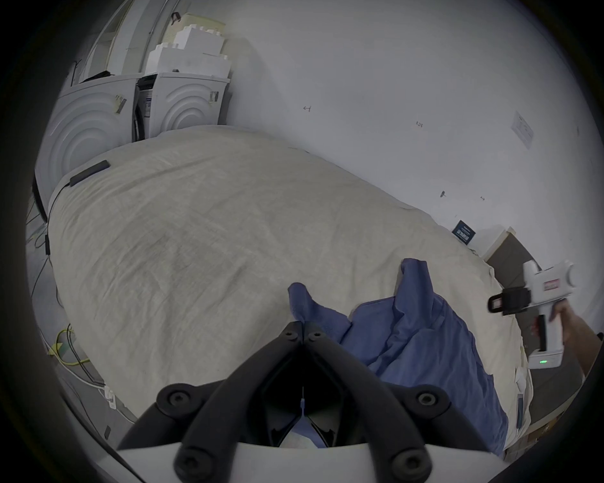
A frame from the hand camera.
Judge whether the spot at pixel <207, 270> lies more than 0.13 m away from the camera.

Yes

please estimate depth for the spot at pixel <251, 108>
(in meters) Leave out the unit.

1.028

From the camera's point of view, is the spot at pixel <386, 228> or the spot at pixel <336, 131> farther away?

spot at pixel <336, 131>

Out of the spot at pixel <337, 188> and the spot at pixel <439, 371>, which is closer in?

spot at pixel <439, 371>

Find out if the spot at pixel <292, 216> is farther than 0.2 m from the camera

Yes

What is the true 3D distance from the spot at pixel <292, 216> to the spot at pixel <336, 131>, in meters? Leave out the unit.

0.840

